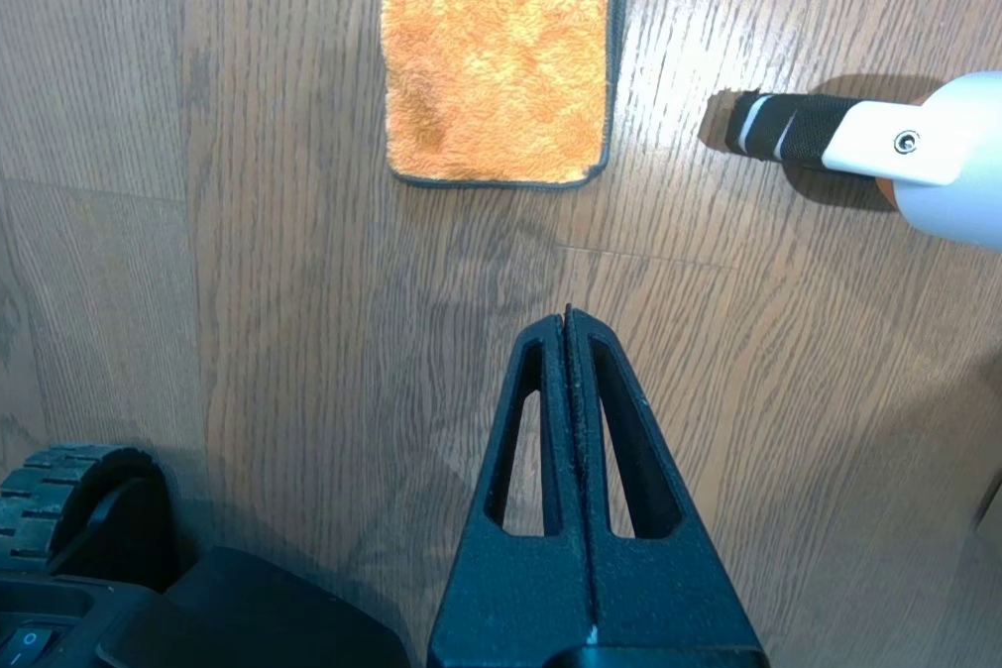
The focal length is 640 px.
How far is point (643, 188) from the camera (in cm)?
41.5
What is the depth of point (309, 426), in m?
0.491
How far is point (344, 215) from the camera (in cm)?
43.0
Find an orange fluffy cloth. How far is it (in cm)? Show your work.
Pixel: (499, 62)
Endpoints: (387, 93), (611, 93)
Size in pixels = 611 - 387 = 224 px
Actual size ≈ 13.8 cm
Depth = focal length · actual size / size in pixels = 640 · 13.8 / 224 = 39.4 cm
